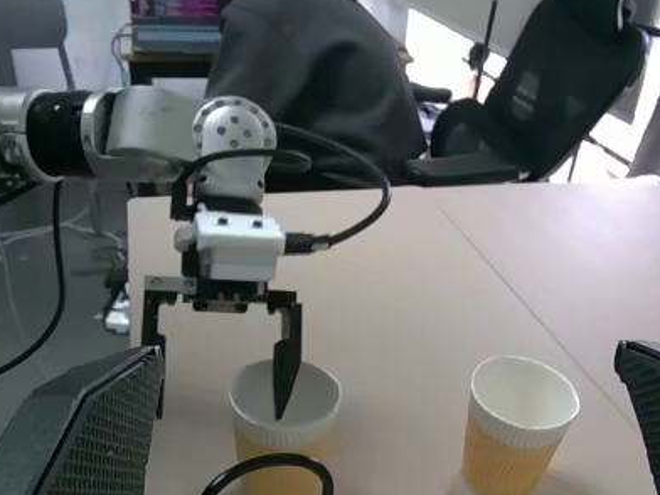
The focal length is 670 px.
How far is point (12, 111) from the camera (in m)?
0.428
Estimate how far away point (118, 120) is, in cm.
41.4
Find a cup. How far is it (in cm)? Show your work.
Pixel: (522, 403)
Opposite edges: (474, 488), (541, 364)
Apparent size = √((541 - 474)² + (488 - 364)²) = 141 px
Real size ≈ 10.0 cm
Distance from the camera = focal length · real size / apparent size = 670 · 10.0 / 141 = 47.5 cm
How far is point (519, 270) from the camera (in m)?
0.755
